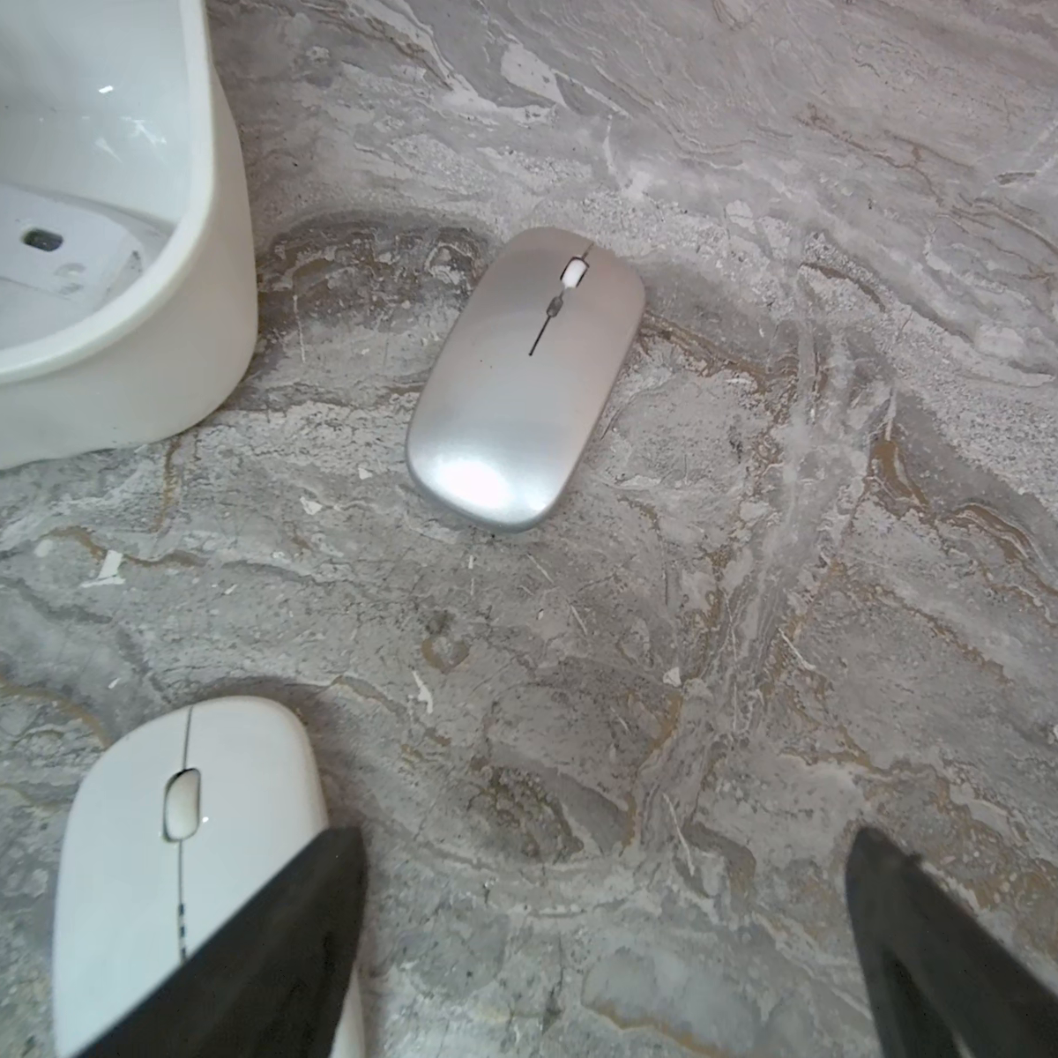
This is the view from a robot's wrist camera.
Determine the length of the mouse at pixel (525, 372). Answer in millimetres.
I make the mouse at pixel (525, 372) about 108 mm.
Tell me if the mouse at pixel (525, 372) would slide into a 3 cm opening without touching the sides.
No
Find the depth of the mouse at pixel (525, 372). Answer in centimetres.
Its depth is about 20 cm.
